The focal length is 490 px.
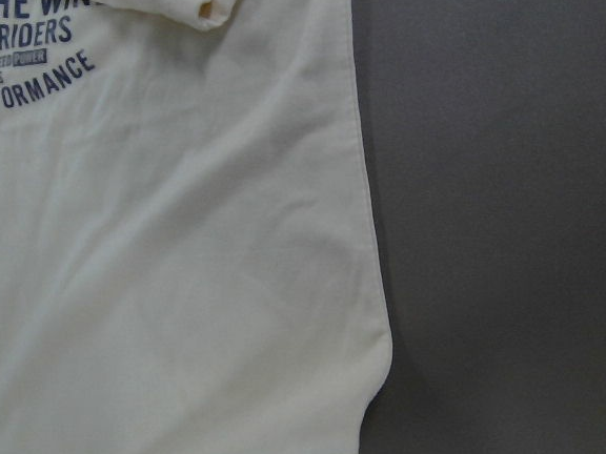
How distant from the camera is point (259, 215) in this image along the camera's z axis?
218 millimetres

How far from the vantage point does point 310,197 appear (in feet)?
0.703

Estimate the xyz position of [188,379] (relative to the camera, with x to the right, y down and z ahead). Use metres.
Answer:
(-0.051, 0.069, 0.220)

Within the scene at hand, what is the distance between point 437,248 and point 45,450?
203 millimetres

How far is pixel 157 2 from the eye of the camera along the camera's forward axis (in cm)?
21.7

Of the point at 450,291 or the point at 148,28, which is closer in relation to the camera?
the point at 450,291

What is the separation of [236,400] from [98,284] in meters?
0.083

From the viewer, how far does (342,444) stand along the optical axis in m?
0.207

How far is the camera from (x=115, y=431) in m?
0.225

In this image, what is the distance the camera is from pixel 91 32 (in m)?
0.235

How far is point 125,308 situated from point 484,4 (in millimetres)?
208

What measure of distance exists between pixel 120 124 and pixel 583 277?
214 millimetres

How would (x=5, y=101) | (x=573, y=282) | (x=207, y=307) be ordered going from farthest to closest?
(x=5, y=101) → (x=207, y=307) → (x=573, y=282)

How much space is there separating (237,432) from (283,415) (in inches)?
0.89

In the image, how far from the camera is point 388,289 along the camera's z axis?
208 mm

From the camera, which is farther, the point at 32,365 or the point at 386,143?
the point at 32,365

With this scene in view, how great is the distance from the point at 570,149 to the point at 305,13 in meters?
0.127

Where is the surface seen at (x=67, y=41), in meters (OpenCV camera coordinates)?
(-0.113, -0.090, 0.237)

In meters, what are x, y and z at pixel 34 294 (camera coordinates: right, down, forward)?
(-0.128, 0.032, 0.233)

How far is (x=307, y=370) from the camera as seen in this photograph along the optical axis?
211 mm

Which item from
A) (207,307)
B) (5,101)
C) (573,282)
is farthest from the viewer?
(5,101)

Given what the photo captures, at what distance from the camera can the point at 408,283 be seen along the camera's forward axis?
0.678 ft
